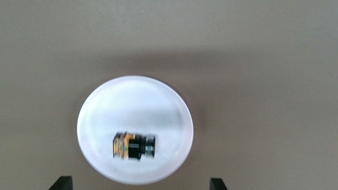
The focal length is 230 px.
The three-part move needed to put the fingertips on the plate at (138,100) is 19 mm to the left, 31 mm up and 216 mm forward.
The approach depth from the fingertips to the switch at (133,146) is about 198 mm.
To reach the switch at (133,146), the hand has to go left.
